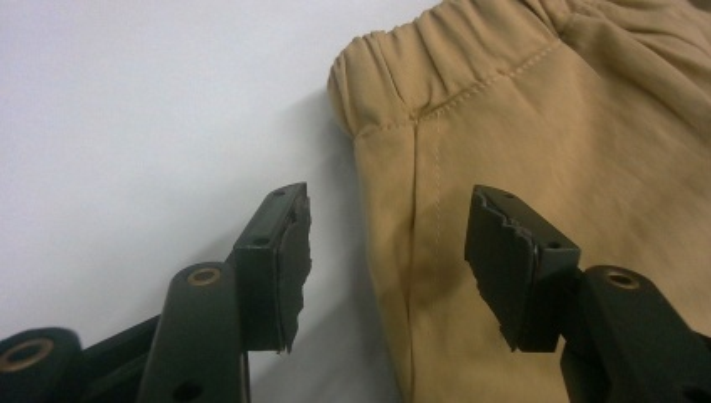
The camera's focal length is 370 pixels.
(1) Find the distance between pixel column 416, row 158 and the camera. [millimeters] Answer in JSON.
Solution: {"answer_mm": 136}
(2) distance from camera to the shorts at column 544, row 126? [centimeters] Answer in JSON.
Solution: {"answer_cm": 15.4}
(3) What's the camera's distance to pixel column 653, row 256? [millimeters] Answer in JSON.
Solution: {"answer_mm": 126}
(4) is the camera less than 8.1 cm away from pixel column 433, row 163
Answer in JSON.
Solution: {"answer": false}
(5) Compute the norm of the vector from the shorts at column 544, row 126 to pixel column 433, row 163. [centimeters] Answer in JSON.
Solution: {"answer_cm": 5.7}
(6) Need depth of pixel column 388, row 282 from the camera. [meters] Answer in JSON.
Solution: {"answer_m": 0.107}
